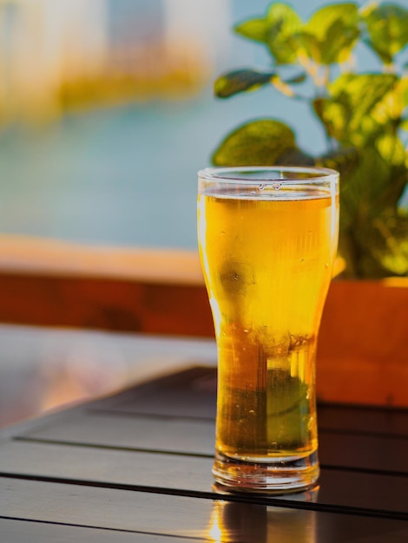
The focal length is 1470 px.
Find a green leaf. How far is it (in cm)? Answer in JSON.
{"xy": [255, 144], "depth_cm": 101.1}
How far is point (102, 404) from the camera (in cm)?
102.6
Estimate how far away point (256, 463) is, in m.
0.80
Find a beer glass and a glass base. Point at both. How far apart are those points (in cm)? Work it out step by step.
Beer glass: at (266, 315), depth: about 79.5 cm
Glass base: at (266, 474), depth: about 79.6 cm
Offset in the image plane: about 8.6 cm
Depth offset = 79.6 - 79.5 = 0.1 cm
Distance = sqrt(offset in the image plane^2 + depth offset^2) = sqrt(8.6^2 + 0.1^2) = 8.6 cm
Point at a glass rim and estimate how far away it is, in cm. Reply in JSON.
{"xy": [231, 179], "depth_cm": 79.3}
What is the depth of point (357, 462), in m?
0.86
